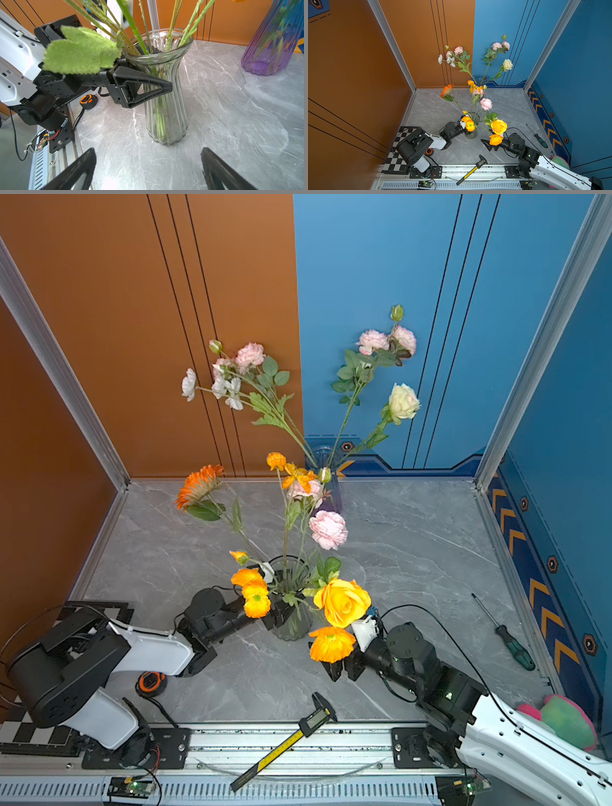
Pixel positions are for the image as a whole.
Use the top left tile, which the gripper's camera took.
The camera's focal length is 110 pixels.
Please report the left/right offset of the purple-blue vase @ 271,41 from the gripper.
right by 34.0cm
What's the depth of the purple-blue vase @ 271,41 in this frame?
29.1cm
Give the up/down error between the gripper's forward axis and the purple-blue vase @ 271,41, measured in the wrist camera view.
up by 7.1cm
